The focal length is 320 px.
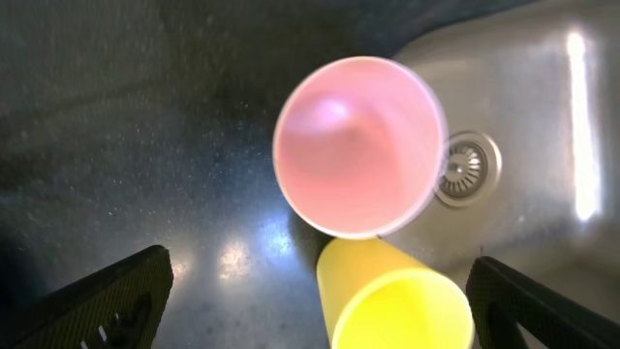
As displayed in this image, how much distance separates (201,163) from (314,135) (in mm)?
76

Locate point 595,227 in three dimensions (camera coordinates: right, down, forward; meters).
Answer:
(0.251, 0.045, 0.267)

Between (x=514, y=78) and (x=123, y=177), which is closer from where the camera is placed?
(x=123, y=177)

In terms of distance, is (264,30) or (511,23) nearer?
(264,30)

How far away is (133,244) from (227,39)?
0.474 ft

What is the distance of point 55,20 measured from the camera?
0.576ft

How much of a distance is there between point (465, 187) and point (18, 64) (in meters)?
0.305

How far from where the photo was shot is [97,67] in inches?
7.21

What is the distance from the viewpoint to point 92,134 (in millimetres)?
188

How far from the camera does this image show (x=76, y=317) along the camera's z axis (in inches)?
2.43

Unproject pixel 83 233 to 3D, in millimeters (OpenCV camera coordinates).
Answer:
(-138, 36, 195)

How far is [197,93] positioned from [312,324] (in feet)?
0.602

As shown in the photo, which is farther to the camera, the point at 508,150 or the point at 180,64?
the point at 508,150

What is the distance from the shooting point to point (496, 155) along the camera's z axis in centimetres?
24.7

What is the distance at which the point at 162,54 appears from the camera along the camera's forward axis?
18.9cm

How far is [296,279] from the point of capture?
22.8 centimetres

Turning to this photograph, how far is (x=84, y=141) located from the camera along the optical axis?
0.188 meters
